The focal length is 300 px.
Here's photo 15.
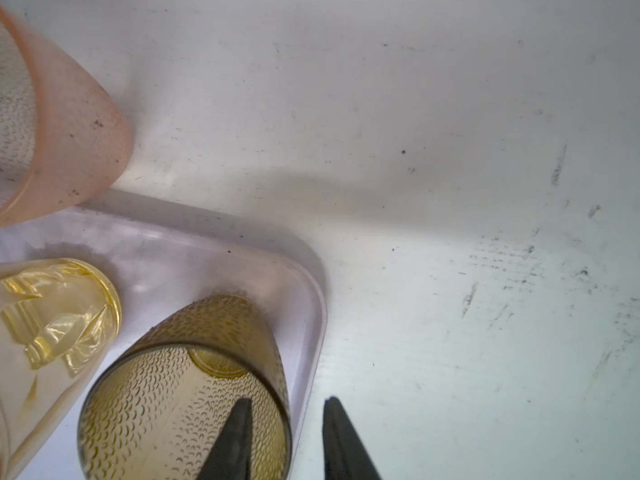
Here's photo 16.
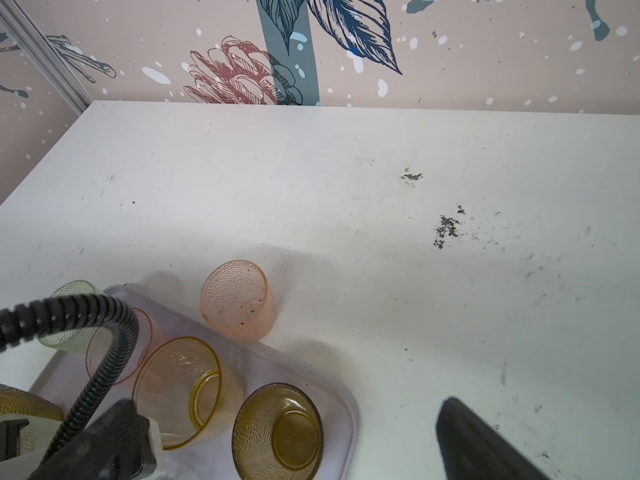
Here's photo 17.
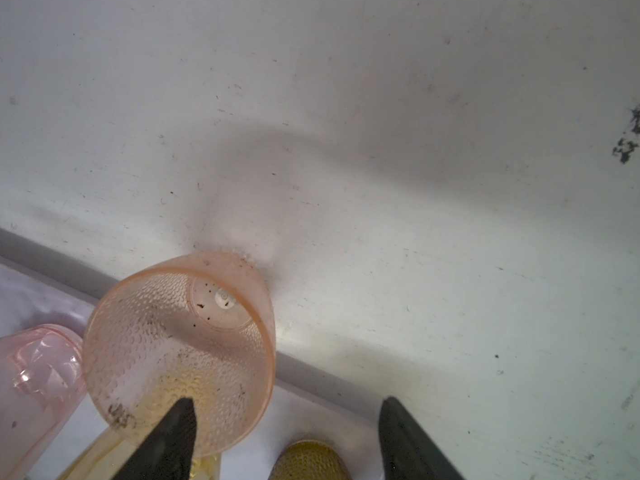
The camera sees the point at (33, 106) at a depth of 16 cm.
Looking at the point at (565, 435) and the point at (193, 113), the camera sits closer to the point at (193, 113).
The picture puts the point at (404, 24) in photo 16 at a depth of 45 cm.
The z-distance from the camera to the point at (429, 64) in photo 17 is 17 cm.
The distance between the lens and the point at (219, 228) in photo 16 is 45 cm.
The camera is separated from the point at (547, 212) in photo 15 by 19 cm.
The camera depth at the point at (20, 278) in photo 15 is 11 cm.
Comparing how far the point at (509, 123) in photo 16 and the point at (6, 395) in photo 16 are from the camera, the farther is the point at (509, 123) in photo 16.
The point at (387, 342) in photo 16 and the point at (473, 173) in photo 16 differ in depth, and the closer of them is the point at (387, 342) in photo 16.
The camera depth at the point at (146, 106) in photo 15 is 15 cm.
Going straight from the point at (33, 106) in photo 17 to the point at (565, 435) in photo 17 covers 38 cm.
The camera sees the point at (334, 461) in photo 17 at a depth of 19 cm.
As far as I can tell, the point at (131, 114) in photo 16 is 65 cm from the camera.
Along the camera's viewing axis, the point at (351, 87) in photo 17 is 17 cm out.
